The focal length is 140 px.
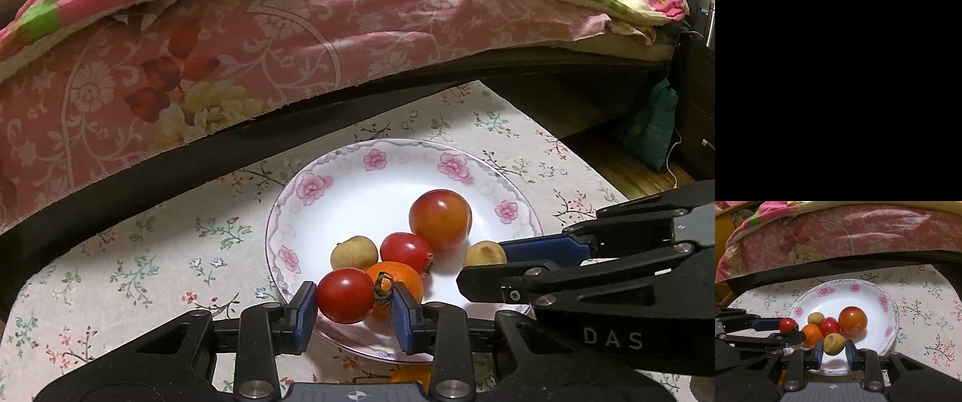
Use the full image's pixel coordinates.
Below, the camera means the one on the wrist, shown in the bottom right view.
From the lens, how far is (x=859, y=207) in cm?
24.6

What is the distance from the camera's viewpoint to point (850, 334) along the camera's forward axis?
0.20 metres

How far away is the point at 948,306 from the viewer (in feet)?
0.70

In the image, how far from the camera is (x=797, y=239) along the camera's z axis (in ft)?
0.95

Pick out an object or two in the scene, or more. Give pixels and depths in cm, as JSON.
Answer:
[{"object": "tan longan", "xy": [815, 318], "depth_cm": 22.0}, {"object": "orange fruit", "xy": [811, 334], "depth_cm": 18.9}, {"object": "large red-orange tomato", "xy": [852, 320], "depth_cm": 19.2}, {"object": "small red tomato", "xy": [829, 326], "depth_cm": 19.9}, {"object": "red cherry tomato", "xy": [788, 324], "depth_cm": 17.9}]

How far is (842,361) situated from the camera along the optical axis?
0.18 metres

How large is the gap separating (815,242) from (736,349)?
260 mm

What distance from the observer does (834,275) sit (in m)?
0.33

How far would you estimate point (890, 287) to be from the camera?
0.28 meters

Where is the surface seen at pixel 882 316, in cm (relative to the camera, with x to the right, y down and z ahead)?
(7.0, 2.3, 21.6)

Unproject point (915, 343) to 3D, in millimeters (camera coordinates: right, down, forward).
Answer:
(117, 62, 184)

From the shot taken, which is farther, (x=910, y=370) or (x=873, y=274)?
(x=873, y=274)

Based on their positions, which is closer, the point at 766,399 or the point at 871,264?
the point at 766,399

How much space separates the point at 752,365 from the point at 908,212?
0.33m

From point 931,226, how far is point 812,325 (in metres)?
0.29

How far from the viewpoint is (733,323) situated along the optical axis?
0.450ft

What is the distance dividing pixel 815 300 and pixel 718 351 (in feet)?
0.66

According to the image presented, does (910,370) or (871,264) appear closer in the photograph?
(910,370)
